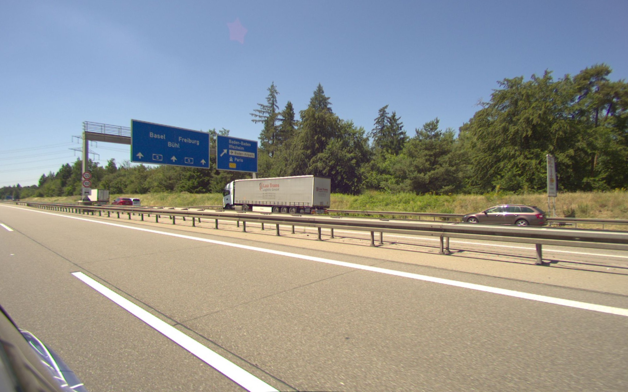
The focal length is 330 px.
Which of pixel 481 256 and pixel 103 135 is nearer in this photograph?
pixel 481 256

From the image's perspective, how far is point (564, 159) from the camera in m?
32.8

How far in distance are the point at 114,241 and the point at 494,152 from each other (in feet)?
140

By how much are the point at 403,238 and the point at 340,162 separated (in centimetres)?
4583

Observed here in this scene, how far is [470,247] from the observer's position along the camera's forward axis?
9.31 m

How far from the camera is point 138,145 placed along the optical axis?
3546cm

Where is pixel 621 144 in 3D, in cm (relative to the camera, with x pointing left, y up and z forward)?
(-3126, 486, 3264)

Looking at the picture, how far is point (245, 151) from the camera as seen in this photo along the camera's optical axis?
45889 mm

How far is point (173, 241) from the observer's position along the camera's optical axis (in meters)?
10.8

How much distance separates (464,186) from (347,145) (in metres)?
25.2

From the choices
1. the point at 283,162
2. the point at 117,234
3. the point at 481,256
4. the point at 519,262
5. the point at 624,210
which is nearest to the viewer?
the point at 519,262

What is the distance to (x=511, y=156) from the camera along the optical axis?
121 ft

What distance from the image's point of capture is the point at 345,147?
60559 millimetres

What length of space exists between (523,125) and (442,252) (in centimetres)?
3384

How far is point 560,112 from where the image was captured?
39428 mm

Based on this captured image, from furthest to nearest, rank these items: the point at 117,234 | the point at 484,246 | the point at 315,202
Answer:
the point at 315,202 > the point at 117,234 > the point at 484,246

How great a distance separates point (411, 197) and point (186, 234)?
25.3 meters

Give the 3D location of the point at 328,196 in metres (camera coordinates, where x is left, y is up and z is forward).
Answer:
(-1.79, -0.16, 30.21)

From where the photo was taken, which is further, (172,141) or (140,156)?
(172,141)

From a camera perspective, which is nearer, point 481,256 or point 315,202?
point 481,256

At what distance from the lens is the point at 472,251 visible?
847cm

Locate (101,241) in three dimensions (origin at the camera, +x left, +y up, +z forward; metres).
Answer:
(6.86, -1.51, 10.77)

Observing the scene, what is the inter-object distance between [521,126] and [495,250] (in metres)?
33.8
